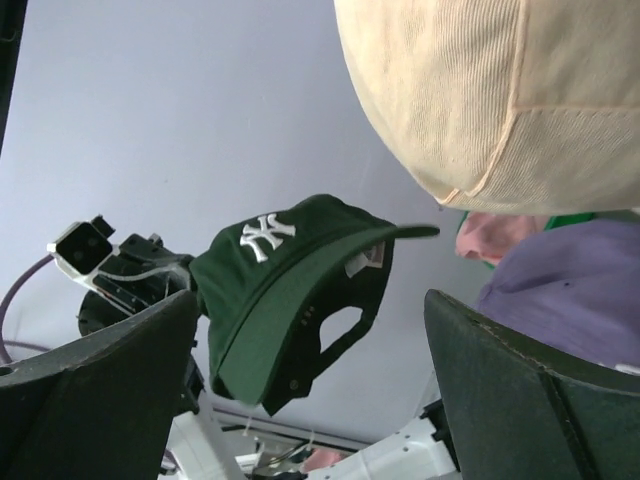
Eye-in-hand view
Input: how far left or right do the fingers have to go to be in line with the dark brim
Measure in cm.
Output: left by 4.0 cm
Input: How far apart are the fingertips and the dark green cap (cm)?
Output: 11.2 cm
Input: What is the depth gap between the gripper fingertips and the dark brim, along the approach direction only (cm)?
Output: 1.9 cm
